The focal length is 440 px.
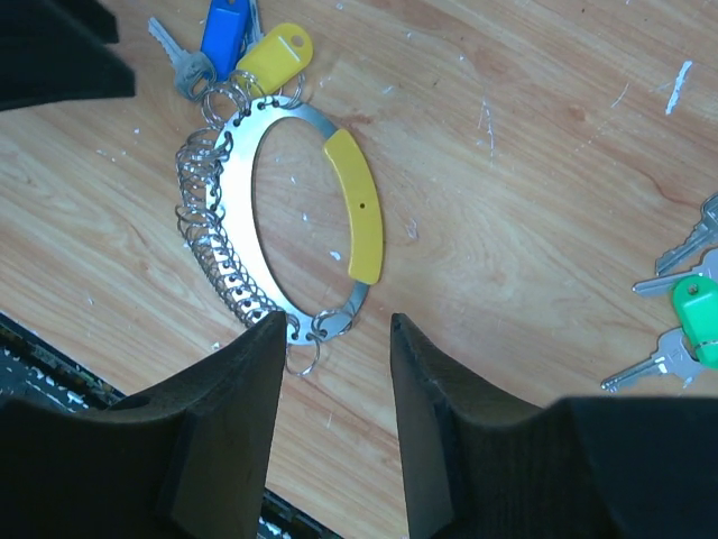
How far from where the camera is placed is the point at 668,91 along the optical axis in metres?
0.210

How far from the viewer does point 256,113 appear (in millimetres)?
234

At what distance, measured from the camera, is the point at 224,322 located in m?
0.247

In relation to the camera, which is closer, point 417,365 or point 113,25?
point 417,365

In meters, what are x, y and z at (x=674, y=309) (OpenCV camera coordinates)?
(0.159, 0.021, 0.215)

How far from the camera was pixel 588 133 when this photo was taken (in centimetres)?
21.6

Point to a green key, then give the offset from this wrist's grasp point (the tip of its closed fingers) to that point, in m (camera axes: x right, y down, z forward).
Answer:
[699, 314], offset (0.174, 0.004, 0.061)

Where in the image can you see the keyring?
[239, 208]

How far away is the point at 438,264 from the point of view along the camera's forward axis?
0.753ft

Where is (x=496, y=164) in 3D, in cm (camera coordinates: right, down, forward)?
(7.2, -5.2, 22.2)

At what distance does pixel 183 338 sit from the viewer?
9.86 inches

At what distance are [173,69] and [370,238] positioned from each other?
14.5 centimetres

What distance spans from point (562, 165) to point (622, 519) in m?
0.219

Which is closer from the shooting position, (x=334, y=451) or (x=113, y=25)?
(x=113, y=25)

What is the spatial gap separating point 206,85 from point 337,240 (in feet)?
0.364

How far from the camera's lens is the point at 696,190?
0.211 meters

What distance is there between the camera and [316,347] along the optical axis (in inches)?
9.46

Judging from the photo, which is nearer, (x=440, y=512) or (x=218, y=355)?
(x=440, y=512)

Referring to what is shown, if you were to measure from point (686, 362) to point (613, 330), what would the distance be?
0.038 metres
